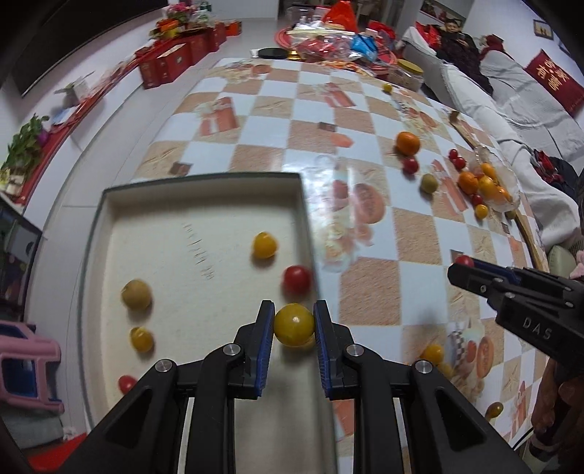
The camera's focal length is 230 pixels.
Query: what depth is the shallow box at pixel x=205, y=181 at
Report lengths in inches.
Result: I'd estimate 7.5 inches.
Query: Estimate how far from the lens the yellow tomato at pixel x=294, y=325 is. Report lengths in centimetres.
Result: I'd say 11.0 centimetres.
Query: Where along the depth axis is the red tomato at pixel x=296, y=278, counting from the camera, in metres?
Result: 0.175 metres or so.
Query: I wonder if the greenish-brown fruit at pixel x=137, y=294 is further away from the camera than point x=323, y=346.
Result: Yep
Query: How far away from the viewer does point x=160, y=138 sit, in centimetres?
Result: The camera is 24.2 centimetres from point x=160, y=138.
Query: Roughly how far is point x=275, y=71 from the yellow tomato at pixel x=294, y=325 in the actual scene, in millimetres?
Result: Close to 461 millimetres.
